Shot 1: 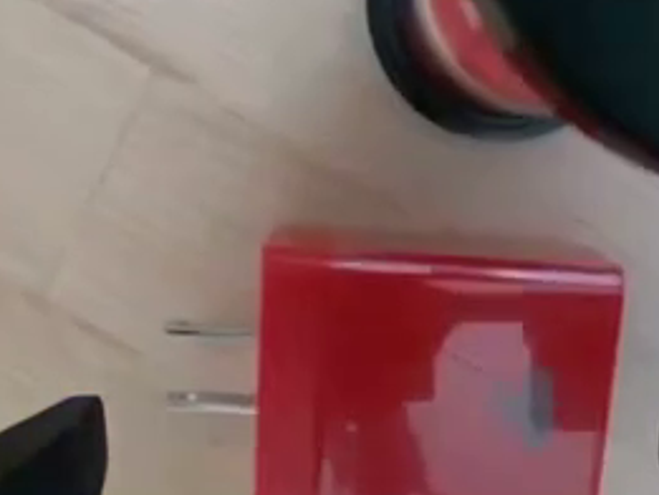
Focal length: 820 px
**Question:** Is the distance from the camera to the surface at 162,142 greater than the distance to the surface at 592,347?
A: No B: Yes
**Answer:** B

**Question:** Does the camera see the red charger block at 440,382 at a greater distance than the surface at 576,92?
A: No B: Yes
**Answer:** B

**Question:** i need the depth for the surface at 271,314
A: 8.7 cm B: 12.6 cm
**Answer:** B

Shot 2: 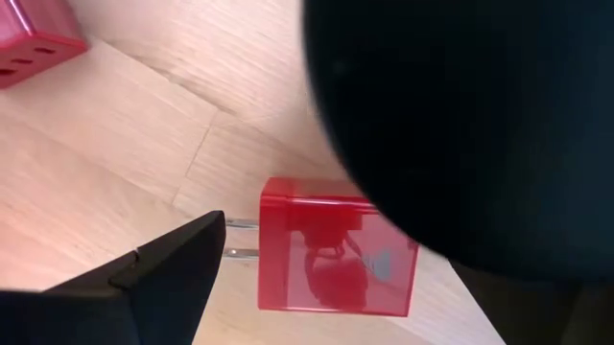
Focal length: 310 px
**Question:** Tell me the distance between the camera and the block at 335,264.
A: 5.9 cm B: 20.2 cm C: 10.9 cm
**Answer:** C

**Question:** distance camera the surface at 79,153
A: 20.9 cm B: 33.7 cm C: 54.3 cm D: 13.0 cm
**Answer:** D

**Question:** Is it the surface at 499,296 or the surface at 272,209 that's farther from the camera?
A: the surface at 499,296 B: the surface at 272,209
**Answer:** B

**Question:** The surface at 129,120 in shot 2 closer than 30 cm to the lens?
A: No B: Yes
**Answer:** B

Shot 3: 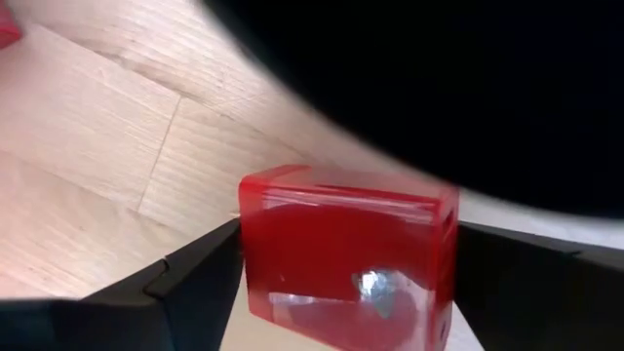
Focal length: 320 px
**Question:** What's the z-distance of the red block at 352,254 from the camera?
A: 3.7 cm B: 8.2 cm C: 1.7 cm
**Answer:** B

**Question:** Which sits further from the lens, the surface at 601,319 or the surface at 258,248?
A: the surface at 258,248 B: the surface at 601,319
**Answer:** A

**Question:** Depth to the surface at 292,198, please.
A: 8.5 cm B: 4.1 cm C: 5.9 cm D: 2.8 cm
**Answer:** A

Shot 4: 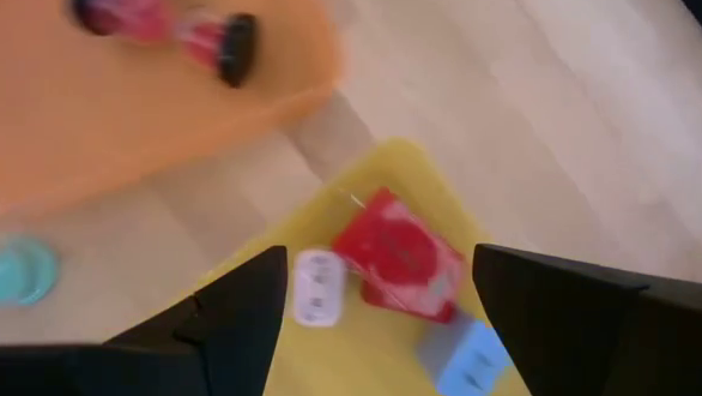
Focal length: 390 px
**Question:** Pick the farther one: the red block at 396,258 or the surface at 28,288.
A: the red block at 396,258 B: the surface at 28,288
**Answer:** B

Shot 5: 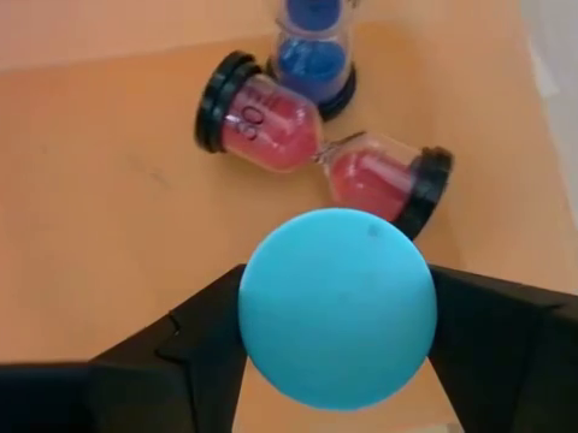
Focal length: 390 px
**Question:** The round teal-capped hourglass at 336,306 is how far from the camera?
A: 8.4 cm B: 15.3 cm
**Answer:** A

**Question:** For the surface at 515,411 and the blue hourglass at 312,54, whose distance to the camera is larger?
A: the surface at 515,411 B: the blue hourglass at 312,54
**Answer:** B

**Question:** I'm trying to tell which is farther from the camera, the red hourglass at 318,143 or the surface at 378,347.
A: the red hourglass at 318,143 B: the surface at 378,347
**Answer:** A

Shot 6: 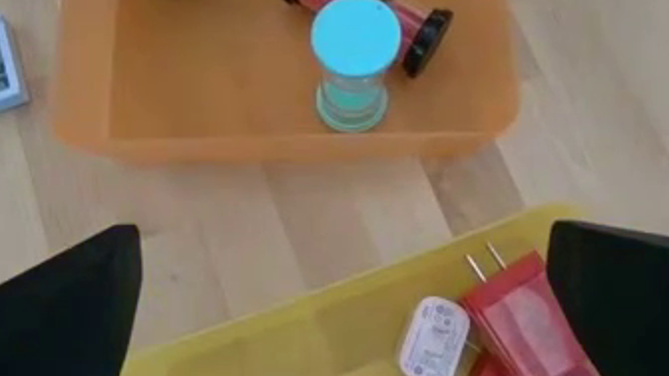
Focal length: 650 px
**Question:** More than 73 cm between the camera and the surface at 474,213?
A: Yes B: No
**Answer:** B

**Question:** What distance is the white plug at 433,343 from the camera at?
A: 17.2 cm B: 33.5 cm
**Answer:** B

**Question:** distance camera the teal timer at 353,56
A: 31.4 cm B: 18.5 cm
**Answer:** A

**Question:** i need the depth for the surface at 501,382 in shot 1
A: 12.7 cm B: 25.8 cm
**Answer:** A

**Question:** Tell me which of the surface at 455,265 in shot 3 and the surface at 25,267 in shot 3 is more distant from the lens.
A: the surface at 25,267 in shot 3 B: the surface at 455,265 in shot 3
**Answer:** A

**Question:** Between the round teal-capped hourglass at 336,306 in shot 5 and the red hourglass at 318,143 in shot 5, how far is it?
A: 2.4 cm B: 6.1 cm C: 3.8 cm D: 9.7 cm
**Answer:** D

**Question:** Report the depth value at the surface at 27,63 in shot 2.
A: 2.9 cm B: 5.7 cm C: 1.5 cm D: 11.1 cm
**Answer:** D

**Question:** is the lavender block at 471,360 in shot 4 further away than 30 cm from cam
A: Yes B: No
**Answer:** B

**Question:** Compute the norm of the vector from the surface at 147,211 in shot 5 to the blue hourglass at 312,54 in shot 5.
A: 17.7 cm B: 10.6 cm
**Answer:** B

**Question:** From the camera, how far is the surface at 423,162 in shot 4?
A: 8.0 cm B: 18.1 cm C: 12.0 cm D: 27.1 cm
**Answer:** D

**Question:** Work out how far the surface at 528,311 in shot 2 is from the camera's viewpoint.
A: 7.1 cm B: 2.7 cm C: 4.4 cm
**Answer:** A

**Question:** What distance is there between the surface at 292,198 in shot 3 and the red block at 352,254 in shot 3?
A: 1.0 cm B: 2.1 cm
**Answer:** B

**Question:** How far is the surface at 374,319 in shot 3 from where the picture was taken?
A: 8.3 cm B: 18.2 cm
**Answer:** A

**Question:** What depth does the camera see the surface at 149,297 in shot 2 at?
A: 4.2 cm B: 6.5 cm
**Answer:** B

